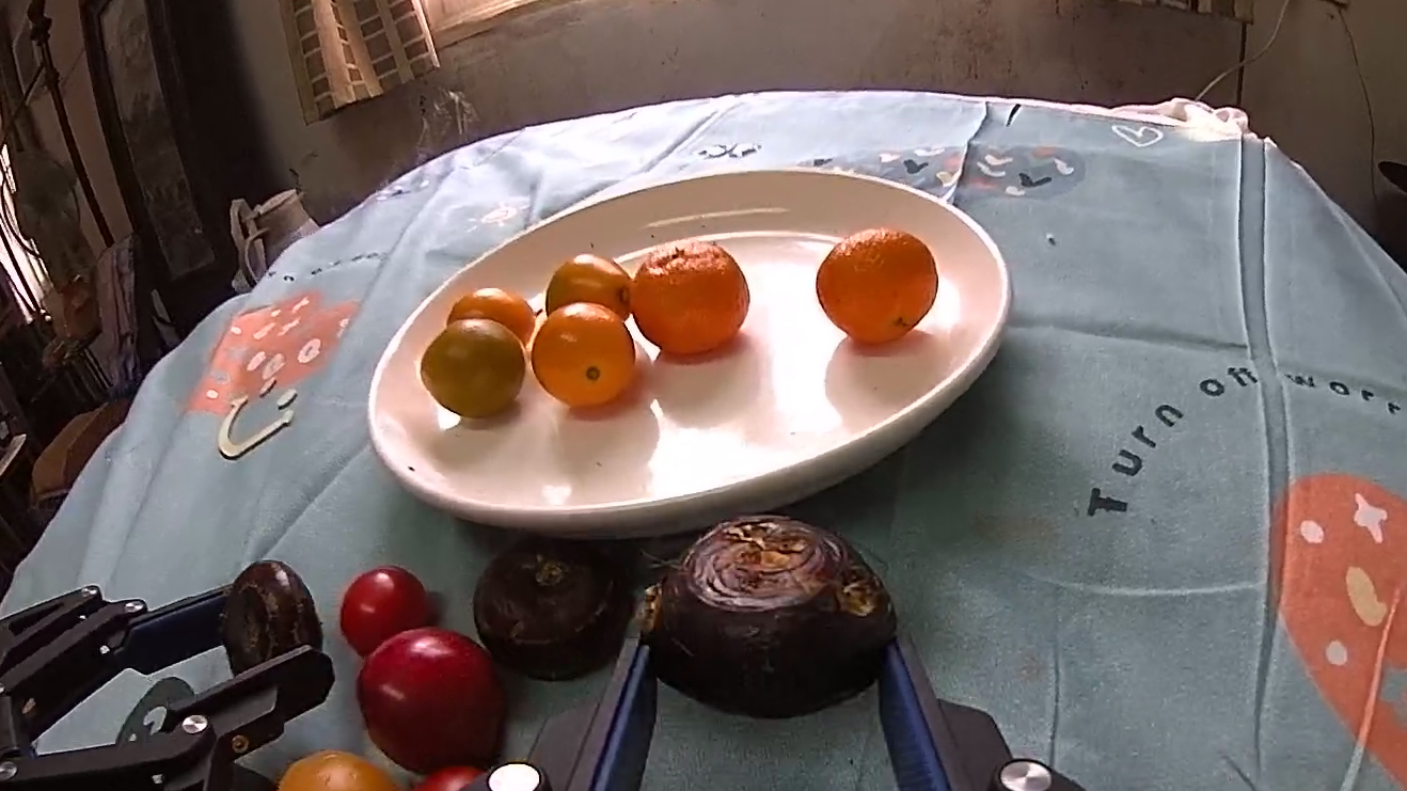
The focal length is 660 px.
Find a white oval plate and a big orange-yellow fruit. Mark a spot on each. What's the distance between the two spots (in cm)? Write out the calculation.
White oval plate: at (767, 422), depth ≈ 21.7 cm
Big orange-yellow fruit: at (873, 277), depth ≈ 21.7 cm
Difference across the image ≈ 6.3 cm
Depth difference = 21.7 − 21.7 = 0.0 cm
Distance = √(difference across the image² + depth difference²) = √(6.3² + 0.0²) = 6.3 cm
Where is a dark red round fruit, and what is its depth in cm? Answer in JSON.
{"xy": [435, 706], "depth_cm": 13.4}
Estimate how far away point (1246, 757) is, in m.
0.114
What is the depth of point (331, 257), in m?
0.437
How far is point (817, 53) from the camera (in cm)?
86.5
